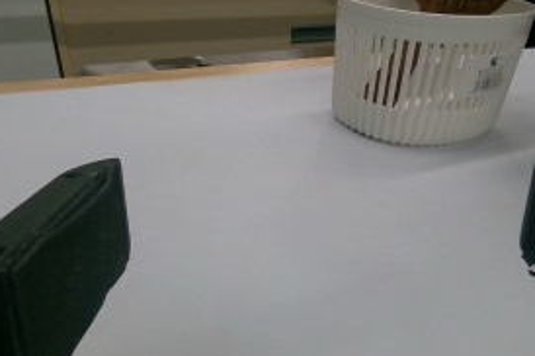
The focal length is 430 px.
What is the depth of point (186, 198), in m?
0.257
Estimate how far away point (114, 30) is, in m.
1.356
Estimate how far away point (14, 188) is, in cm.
25.9
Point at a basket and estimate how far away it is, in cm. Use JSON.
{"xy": [424, 65], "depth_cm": 29.3}
